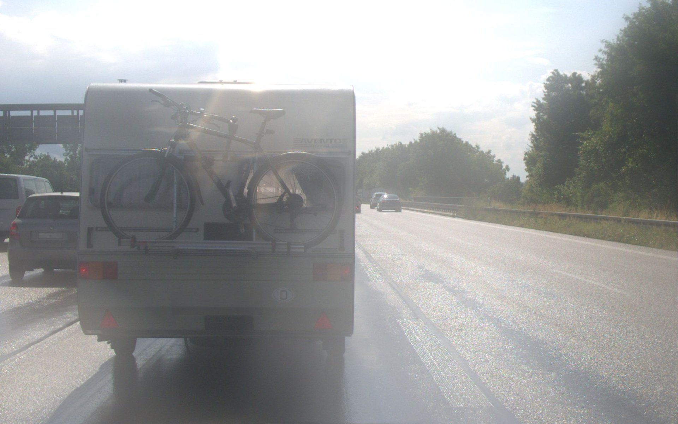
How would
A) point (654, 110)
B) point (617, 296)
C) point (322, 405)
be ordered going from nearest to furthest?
point (322, 405) < point (617, 296) < point (654, 110)

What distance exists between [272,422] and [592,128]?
63.5 meters

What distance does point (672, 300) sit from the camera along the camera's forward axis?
17.4 meters

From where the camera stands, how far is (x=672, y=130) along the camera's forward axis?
50.0 meters

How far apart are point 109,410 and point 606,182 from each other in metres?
51.6

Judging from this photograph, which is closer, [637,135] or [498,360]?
[498,360]

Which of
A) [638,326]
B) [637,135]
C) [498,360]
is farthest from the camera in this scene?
[637,135]

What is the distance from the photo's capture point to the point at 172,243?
29.6 feet

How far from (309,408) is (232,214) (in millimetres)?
1564

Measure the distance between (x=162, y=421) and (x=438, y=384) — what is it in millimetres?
2255

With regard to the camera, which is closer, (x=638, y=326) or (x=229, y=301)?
(x=229, y=301)

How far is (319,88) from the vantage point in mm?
9570

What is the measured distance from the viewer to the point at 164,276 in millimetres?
9084

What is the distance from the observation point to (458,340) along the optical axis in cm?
1258

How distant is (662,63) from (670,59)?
37 centimetres

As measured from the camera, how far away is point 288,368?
9.17 metres

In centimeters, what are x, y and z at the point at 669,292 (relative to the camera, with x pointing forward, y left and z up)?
(1877, -516, -130)

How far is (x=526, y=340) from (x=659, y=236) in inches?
1008

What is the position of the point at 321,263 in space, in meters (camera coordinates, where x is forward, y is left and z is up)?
(9.14, 0.11, -0.42)

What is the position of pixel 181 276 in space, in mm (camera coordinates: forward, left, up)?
(9085, 1166, -516)

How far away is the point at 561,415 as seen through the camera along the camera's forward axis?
8.31m

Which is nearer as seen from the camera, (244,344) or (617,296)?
(244,344)

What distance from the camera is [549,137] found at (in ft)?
240
